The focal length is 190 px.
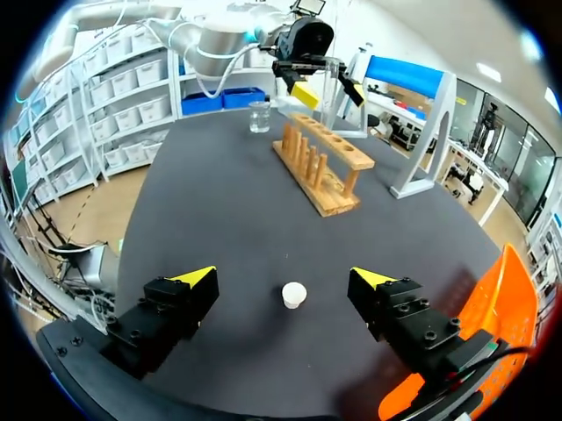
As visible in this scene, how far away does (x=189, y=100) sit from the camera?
1.383m

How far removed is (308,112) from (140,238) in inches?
25.80

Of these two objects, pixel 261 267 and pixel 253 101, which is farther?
pixel 253 101

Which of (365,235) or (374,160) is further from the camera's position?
(374,160)

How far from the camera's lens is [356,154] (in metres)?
0.234

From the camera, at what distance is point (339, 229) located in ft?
0.807

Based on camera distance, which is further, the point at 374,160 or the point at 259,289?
the point at 374,160

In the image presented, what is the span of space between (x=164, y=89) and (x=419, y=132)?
12.965 ft

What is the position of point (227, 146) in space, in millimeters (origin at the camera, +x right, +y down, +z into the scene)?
(-139, -141, 424)

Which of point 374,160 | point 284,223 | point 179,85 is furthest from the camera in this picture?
point 179,85

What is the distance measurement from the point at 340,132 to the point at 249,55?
1.554 metres

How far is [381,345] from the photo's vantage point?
0.127m

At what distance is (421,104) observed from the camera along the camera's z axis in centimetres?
212.4

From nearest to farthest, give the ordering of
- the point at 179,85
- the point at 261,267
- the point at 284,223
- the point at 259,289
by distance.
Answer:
the point at 259,289, the point at 261,267, the point at 284,223, the point at 179,85

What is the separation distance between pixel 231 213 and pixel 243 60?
6.189ft

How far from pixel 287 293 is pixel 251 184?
0.671ft

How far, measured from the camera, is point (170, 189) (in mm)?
290

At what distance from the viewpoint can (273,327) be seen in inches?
5.79

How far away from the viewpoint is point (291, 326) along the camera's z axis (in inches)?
5.85

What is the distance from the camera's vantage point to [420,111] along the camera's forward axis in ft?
4.978

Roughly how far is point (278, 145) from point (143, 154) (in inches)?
77.23

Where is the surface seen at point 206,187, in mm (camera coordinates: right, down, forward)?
(-135, -30, 300)

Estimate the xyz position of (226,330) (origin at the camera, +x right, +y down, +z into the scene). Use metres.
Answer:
(-0.056, 0.120, 0.140)
